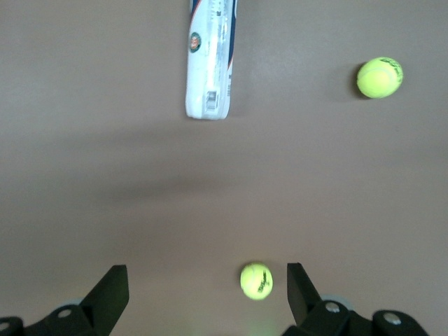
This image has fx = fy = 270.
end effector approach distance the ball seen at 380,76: 29.3 cm
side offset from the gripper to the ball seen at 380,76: 26.5 cm to the right
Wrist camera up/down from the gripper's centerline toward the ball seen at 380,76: up
